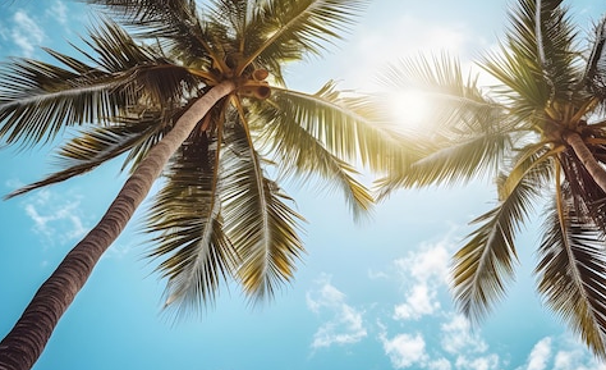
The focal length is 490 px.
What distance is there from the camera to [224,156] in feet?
28.8

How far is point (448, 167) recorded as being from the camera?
27.6 ft

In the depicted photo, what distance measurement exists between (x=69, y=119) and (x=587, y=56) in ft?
26.5

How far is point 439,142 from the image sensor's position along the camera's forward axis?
8291 millimetres

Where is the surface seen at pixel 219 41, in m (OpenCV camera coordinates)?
(-1.37, -2.35, 8.26)

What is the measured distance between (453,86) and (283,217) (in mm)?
3607

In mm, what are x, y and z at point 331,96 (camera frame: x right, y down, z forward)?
(501, -1522, 8533)

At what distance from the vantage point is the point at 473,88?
317 inches

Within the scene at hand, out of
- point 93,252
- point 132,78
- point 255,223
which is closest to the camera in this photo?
point 93,252

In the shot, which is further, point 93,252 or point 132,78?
point 132,78

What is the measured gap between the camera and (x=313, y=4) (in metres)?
7.90

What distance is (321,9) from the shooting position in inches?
314

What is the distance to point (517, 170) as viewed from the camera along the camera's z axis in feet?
27.6

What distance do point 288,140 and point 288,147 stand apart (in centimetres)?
14

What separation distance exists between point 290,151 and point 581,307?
5775mm

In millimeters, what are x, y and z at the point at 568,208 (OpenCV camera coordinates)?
(4803, 417, 8651)

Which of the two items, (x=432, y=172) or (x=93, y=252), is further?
(x=432, y=172)

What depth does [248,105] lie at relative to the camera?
893 centimetres

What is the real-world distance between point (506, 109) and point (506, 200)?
1.65 meters

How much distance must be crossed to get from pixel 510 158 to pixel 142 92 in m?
6.27

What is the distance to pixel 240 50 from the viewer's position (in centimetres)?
830

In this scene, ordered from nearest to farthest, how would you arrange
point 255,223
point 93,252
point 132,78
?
point 93,252 → point 132,78 → point 255,223

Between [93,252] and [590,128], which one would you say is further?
[590,128]
